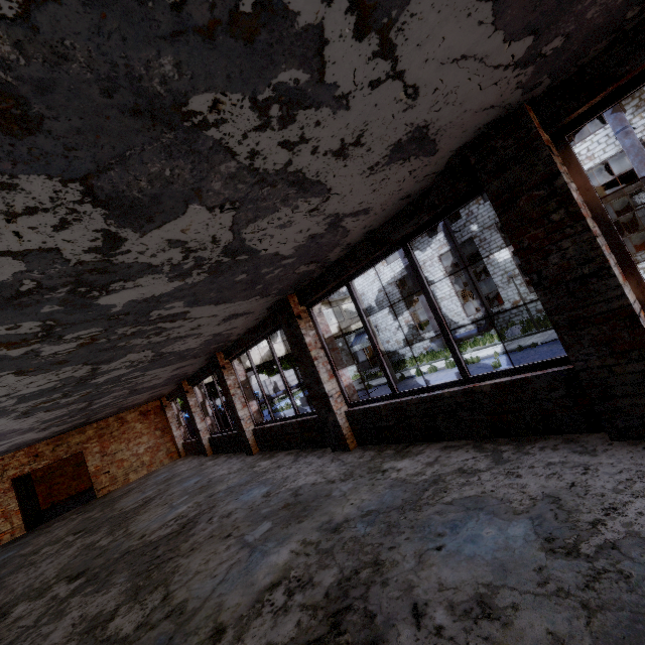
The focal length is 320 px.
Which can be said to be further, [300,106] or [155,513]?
[155,513]

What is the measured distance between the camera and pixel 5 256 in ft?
7.11

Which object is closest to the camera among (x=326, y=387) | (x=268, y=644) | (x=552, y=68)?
(x=268, y=644)

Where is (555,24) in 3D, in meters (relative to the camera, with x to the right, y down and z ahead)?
(1.56, -1.99, 2.15)

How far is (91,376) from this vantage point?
6.30 m

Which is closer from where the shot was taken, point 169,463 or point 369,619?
point 369,619

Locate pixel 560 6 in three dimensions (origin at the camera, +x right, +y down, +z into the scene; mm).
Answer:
(1491, -1977, 2018)

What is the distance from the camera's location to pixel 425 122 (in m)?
2.63

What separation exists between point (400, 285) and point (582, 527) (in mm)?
27781

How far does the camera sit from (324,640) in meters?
2.19

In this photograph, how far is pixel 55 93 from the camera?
4.45ft

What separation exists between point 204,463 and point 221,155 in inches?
474

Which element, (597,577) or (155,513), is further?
(155,513)

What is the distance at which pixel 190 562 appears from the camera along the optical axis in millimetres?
4176

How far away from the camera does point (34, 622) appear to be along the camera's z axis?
4.35 meters

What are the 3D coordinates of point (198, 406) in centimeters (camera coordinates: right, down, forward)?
(-511, 345, 1323)

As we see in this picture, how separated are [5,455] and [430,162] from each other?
735 inches

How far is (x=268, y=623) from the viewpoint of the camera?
8.39 feet

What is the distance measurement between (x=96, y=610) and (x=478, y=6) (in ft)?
22.2

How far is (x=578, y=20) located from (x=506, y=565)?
3741 mm

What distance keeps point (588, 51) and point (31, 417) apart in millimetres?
11583

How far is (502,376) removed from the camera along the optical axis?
13.0 ft

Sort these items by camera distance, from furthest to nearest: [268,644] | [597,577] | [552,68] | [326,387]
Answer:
[326,387] → [552,68] → [268,644] → [597,577]
